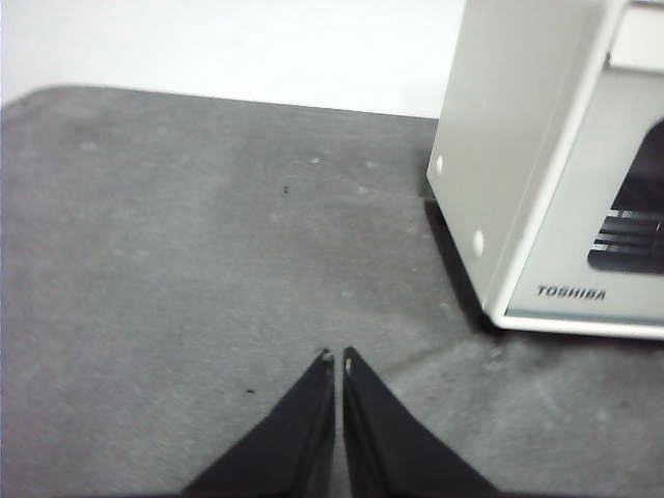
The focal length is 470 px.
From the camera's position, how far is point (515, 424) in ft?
0.829

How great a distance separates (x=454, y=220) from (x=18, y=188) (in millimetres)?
364

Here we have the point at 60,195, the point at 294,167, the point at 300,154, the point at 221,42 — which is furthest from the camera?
the point at 221,42

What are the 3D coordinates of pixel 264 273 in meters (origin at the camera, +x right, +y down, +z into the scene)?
(-0.055, 0.017, 0.341)

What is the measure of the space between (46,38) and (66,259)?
45.2 cm

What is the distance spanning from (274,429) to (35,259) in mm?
315

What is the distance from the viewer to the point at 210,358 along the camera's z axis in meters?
0.268

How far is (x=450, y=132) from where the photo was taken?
380 mm

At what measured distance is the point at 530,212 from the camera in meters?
0.239

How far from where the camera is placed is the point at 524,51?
0.254 metres

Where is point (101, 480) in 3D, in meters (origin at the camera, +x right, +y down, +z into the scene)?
(-0.103, 0.100, 0.205)

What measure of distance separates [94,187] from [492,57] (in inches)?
13.41

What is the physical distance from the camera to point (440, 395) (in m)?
0.263

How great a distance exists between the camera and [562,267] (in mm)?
257

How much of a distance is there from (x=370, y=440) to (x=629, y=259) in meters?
0.237

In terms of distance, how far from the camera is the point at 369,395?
92 millimetres

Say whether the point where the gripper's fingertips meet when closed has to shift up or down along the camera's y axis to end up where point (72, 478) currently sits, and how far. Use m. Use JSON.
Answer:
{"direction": "down", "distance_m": 0.070}

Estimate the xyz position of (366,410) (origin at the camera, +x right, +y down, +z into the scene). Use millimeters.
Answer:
(5, 29, 86)

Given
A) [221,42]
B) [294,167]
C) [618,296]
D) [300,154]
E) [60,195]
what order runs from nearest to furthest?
[618,296], [60,195], [294,167], [300,154], [221,42]

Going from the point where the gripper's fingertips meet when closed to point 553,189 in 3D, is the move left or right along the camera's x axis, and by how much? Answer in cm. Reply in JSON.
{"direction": "right", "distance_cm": 10.3}

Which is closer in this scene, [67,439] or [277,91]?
[67,439]

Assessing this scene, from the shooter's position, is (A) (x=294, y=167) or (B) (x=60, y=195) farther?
(A) (x=294, y=167)

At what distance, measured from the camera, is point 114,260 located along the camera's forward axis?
1.095ft

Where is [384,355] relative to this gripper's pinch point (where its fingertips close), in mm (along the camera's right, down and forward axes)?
(26, 35, 162)

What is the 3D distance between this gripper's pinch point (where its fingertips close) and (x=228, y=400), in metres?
0.145

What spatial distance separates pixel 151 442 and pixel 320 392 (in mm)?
165

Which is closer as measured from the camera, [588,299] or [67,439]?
[67,439]
